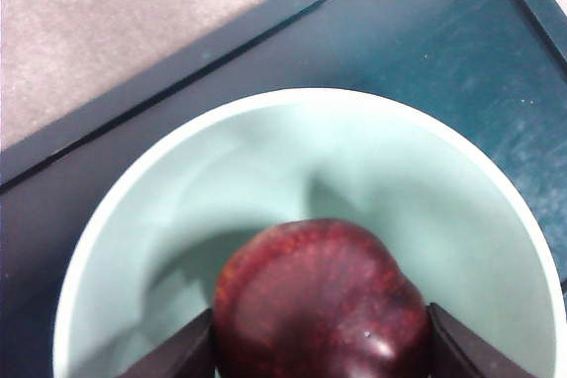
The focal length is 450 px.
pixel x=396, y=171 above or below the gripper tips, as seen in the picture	Above
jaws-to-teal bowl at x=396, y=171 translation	Right: 0.02 meters, up: 0.03 meters and forward: 0.03 meters
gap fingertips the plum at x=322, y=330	0.03 meters
